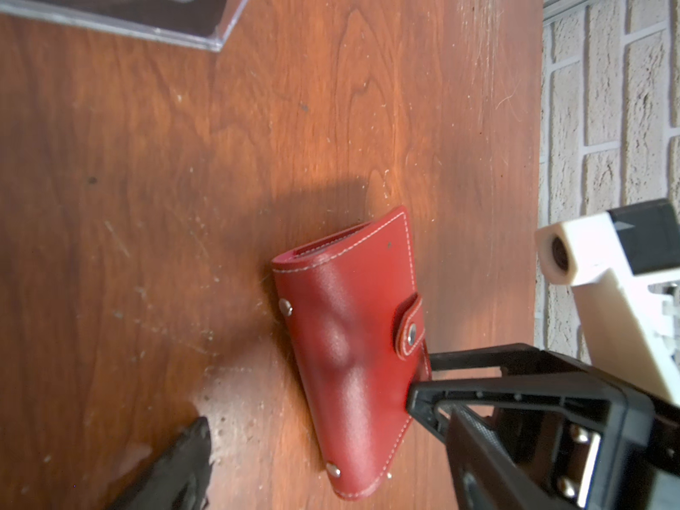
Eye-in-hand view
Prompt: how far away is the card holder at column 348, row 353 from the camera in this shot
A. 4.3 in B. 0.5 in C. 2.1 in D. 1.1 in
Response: A. 4.3 in

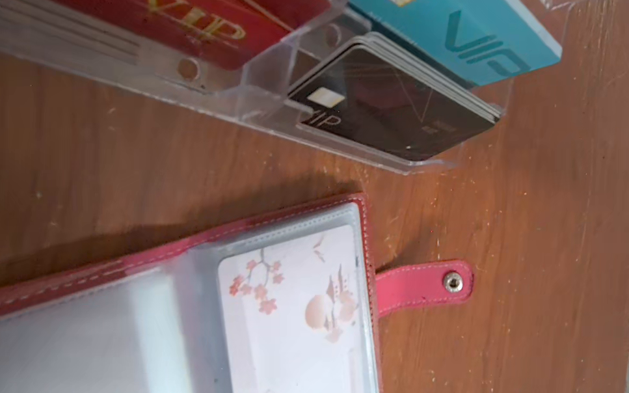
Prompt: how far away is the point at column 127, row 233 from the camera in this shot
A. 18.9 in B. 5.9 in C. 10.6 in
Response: B. 5.9 in

